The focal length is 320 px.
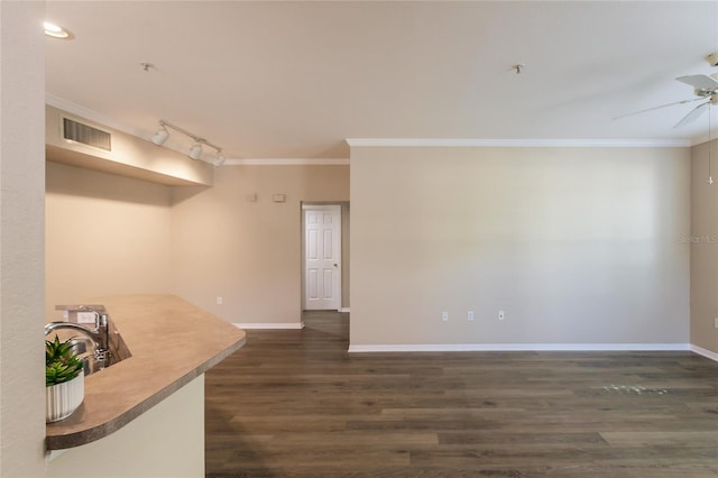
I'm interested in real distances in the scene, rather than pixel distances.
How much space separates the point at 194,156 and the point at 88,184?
117cm

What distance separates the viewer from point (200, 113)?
3.08 metres

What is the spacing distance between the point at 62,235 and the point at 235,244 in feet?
6.73

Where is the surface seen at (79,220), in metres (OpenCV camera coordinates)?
(-3.05, -0.20, 3.48)

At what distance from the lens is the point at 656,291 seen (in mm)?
4000

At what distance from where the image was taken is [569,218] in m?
3.99

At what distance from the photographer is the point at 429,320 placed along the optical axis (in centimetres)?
400

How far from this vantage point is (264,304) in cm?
502

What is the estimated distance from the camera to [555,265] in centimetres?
399

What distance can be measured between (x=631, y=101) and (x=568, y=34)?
1496 mm

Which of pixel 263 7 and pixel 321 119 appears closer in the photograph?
pixel 263 7

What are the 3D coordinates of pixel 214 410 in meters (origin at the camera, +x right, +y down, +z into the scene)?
(-1.21, 1.43, 2.68)

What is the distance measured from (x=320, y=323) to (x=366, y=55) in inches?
169

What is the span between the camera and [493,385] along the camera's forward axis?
3084 mm

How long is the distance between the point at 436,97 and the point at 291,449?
293 centimetres

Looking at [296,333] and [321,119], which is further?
[296,333]

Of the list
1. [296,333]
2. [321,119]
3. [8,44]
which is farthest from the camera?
[296,333]

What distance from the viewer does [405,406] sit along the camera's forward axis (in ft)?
8.91

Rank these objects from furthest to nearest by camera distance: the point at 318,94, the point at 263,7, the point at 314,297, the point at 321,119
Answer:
the point at 314,297
the point at 321,119
the point at 318,94
the point at 263,7

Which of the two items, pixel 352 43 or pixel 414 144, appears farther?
pixel 414 144

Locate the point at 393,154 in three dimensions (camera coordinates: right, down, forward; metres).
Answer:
(0.42, -1.05, 3.96)

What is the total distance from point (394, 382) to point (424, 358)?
729 millimetres

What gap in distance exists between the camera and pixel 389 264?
13.1 feet
